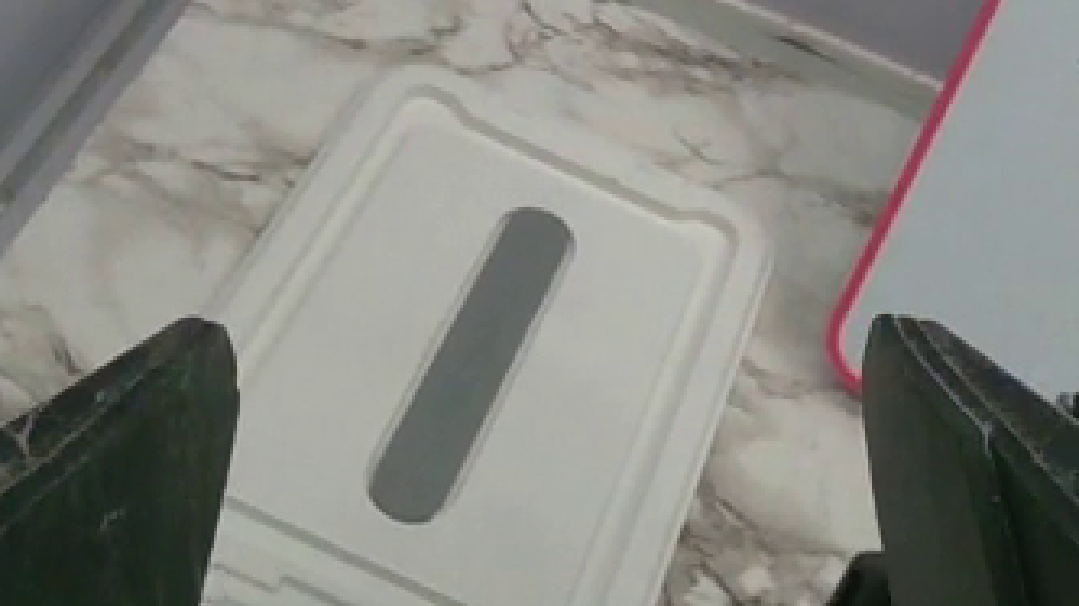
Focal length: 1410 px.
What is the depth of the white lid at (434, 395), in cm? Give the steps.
Real size ≈ 21.1 cm
Opposite edges: (224, 305), (685, 504)
Size in the image = √((685 − 224)² + (504 − 305)²) = 502 px
Distance from the camera = focal length × real size / size in the image = 1410 × 21.1 / 502 = 59.3 cm
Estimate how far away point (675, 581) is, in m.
0.58
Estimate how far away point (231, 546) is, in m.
0.53
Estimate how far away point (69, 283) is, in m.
0.59
